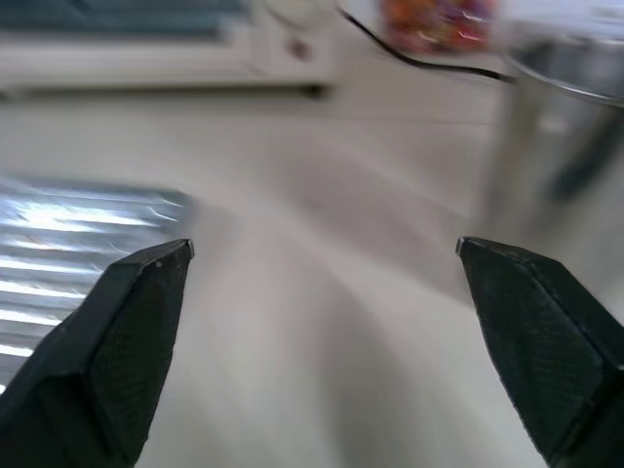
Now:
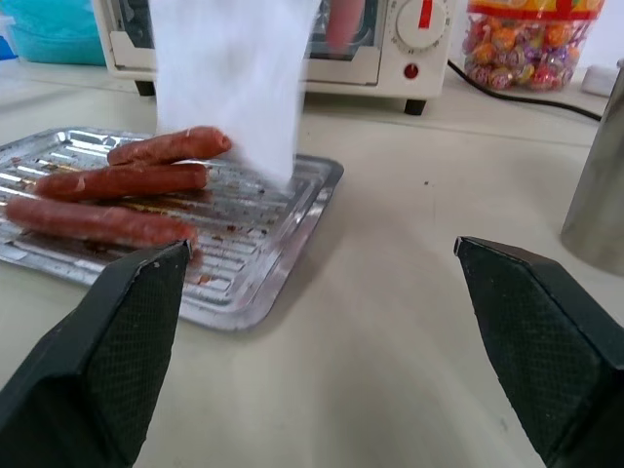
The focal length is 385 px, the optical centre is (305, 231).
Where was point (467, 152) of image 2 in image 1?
[369, 149]
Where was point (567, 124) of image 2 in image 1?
[488, 96]
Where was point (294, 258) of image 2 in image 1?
hidden
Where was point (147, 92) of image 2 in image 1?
out of view
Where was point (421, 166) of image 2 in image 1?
[309, 178]
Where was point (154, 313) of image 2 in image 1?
on the gripper
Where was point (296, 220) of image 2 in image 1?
hidden
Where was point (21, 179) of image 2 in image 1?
out of view
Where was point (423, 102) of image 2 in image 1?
[323, 84]
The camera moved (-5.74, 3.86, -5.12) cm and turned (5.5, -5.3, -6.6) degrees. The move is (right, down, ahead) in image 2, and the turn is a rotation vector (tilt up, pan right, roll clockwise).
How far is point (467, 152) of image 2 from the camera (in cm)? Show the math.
Match in image 1: (369, 149)
Lens distortion: small
With the camera's turn undone = (369, 149) rotated by (-5.5, 5.3, 6.6) degrees = (412, 196)
Parallax in x = 412 - 467 = -55 px
Pixels from centre = 412 - 305 = 107 px
Depth = (focal length · move right - pixels from centre · move ahead) / parallax = (385 · (-5.74) - 107 · (-5.12)) / (-55) = (-2209.9 - (-547.84)) / (-55) = -1662.06 / (-55) = 30.2 cm
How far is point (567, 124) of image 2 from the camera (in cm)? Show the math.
Match in image 1: (488, 96)
Lens distortion: small
With the camera's turn undone = (488, 96) rotated by (-5.5, 5.3, 6.6) degrees = (541, 155)
Parallax in y = 155 - 124 = 31 px
Pixels from centre = 155 - 231 = -76 px
Depth = (focal length · move down - pixels from centre · move ahead) / parallax = (385 · 3.86 - (-76) · (-5.12)) / 31 = (1486.1 - 389.12) / 31 = 1096.98 / 31 = 35.4 cm
